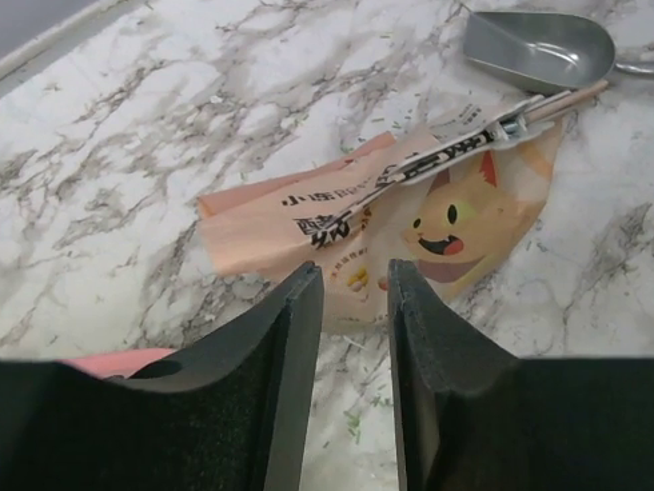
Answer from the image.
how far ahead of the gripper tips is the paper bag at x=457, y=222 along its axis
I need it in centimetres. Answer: Close to 13.2 cm.
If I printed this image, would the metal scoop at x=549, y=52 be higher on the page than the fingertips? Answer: Yes.
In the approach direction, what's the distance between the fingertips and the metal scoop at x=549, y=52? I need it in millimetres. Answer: Approximately 365 mm.
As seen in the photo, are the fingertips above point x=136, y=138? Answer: No.
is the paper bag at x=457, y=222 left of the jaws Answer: No.
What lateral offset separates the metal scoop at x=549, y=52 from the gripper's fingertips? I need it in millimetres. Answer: Probably 178 mm right.
